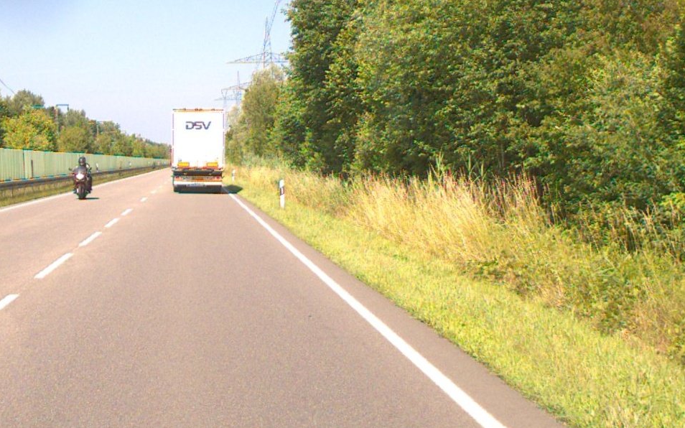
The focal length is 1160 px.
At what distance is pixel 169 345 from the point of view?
9.69 meters

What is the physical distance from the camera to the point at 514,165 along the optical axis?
26420 mm

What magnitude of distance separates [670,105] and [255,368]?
37.8ft

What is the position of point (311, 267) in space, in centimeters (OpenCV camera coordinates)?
(-47, 76, 1748)

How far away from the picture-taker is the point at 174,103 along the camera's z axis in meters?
54.8

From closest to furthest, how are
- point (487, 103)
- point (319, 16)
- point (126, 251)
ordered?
point (126, 251) → point (487, 103) → point (319, 16)

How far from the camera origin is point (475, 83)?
25.8 meters

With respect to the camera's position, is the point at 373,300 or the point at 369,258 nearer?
the point at 373,300

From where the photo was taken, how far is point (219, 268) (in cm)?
1682

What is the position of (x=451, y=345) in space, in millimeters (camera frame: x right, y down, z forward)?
(923, 1078, 10191)

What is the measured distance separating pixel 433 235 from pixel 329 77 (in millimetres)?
23375

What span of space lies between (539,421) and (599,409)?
356 mm

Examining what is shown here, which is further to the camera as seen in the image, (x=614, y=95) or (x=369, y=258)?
(x=614, y=95)

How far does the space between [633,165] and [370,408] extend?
10.6 meters

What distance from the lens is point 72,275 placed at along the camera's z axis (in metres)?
15.5

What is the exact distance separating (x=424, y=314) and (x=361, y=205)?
17127 mm

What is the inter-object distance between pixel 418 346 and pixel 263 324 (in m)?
1.80

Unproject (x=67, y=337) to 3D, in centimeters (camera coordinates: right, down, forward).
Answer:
(-241, 104, 1004)

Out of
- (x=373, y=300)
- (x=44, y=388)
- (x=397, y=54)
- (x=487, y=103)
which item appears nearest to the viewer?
(x=44, y=388)

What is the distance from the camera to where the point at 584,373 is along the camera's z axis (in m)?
8.25

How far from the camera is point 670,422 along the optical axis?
6.63 m

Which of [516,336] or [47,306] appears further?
[47,306]

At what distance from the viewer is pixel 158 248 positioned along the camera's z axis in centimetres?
2066
